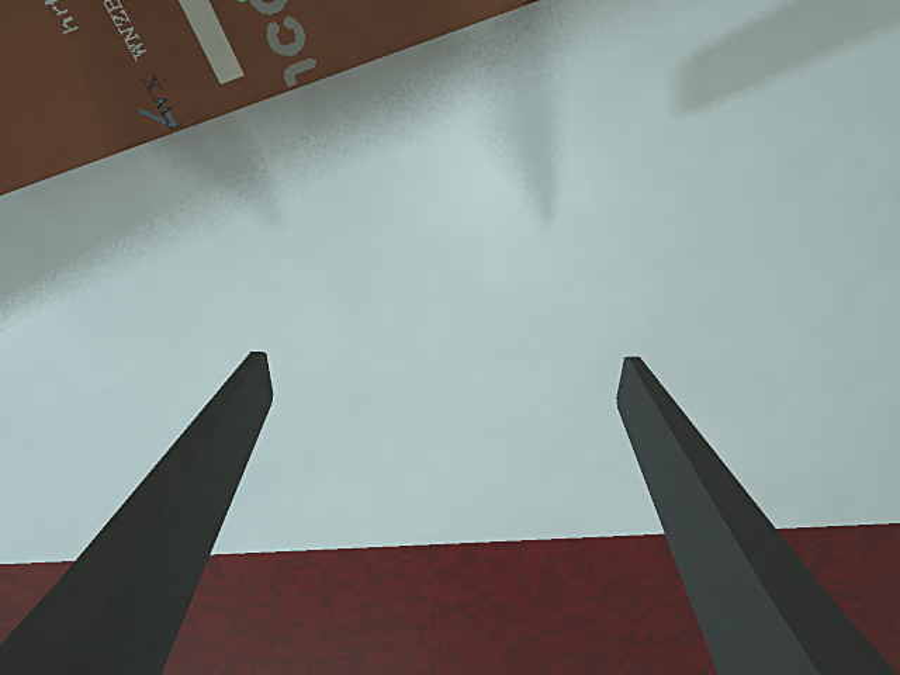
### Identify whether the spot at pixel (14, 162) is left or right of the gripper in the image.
left

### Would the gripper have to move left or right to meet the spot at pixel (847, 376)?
right

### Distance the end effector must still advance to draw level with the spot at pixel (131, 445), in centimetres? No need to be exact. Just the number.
6

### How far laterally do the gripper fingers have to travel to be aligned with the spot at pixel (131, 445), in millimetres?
left by 122

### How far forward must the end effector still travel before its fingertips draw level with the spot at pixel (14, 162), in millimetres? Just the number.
46

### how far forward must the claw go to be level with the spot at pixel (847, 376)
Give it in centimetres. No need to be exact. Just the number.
7

